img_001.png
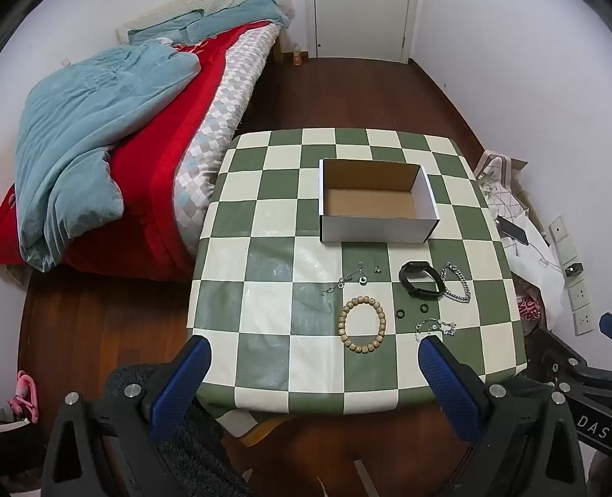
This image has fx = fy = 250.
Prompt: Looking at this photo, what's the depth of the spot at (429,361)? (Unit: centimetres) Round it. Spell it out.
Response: Nine centimetres

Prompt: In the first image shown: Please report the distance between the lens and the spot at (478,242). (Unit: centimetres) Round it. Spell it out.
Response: Thirty-seven centimetres

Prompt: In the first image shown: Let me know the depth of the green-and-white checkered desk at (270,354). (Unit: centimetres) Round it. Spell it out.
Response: Thirty-one centimetres

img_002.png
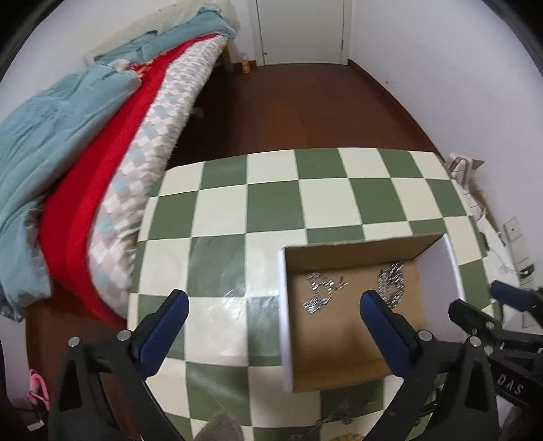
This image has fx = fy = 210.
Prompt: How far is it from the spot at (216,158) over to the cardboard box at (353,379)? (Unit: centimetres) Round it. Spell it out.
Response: Ninety-eight centimetres

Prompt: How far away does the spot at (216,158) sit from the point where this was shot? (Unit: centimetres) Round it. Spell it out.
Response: Ninety-two centimetres

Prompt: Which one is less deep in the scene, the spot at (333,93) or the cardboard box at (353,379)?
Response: The cardboard box at (353,379)

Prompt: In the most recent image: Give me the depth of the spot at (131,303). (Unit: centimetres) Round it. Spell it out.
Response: Twenty-one centimetres

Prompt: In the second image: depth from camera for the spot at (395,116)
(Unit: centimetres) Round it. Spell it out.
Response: One hundred five centimetres

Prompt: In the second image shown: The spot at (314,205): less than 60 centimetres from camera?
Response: Yes

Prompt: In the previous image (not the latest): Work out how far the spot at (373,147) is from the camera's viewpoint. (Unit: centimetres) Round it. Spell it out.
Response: Forty-nine centimetres

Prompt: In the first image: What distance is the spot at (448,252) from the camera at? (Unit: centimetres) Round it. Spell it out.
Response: Thirty-seven centimetres

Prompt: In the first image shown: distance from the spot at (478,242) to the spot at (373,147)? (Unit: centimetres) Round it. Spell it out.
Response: Twenty-nine centimetres

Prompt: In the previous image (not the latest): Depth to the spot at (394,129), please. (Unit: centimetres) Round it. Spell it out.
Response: One hundred nineteen centimetres

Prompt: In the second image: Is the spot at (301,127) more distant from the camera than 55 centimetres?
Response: Yes

